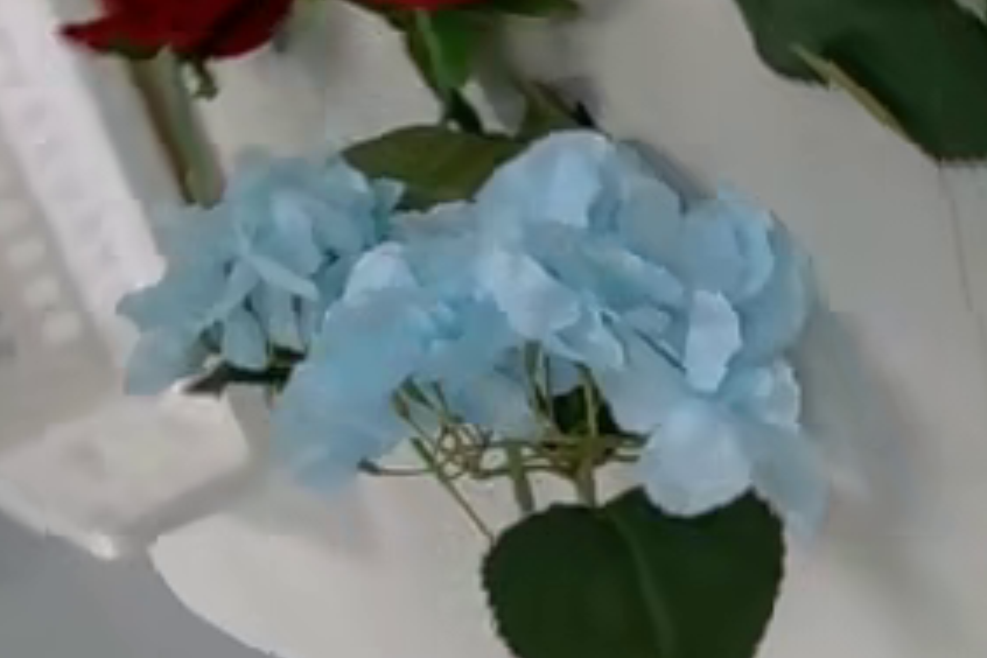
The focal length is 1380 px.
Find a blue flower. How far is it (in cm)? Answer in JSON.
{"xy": [274, 257], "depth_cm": 49.9}
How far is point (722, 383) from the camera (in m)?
0.376
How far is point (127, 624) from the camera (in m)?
2.502
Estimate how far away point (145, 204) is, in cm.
64.5
